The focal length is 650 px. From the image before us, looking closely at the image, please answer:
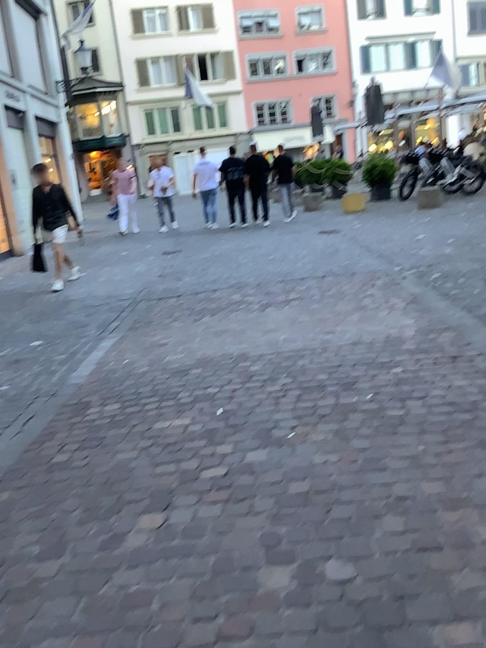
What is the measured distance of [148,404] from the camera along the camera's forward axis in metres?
3.79

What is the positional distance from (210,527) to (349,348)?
2.22 m

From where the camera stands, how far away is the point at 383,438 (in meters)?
2.92

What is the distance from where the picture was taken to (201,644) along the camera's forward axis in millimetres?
1773

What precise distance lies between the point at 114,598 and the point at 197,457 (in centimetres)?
99

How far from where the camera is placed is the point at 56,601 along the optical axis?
2.06 m

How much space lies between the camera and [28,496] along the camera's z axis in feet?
9.33

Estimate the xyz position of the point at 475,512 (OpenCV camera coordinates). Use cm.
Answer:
(79, 64, 223)

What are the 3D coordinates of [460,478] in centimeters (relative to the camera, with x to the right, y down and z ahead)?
(82, 58, 248)

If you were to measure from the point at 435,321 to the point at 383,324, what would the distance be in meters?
0.39

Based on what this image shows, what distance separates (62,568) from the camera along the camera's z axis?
2.24m

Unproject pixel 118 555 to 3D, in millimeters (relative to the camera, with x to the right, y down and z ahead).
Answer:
(-425, 787, 2261)

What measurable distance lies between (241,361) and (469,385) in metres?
1.50

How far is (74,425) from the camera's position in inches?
143

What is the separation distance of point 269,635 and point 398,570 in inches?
17.6

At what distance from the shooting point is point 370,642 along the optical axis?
5.58ft

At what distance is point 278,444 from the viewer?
298 centimetres

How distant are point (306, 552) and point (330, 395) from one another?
1.48 metres
